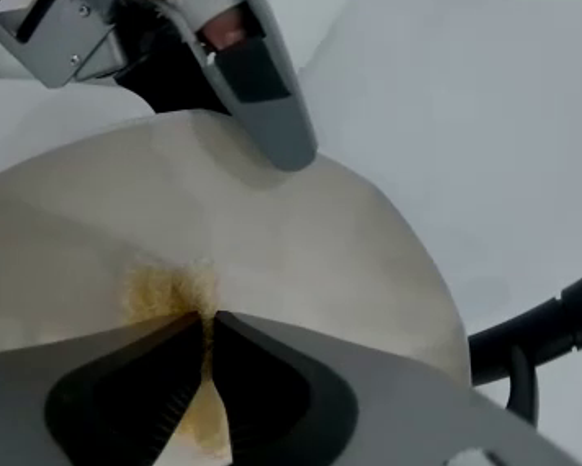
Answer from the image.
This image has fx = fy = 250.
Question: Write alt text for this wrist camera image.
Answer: A robot gripper squeezes a fuzzy yellow item over a pale round surface, with another mechanical device nearby.

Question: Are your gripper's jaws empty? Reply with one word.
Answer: No

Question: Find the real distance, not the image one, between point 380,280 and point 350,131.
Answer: Around 0.208 meters.

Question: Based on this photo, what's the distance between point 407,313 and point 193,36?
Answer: Around 0.210 meters.

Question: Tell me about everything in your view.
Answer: Black-tipped gripper jaws are pinching a soft, fuzzy-looking yellow item in front of a pale rounded surface. Another grey and black mechanical device reaches in from the top, and a black rod-like part sticks in from the right. The background is plain and whitish.

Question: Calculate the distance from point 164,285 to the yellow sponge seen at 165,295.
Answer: Around 0.005 meters.

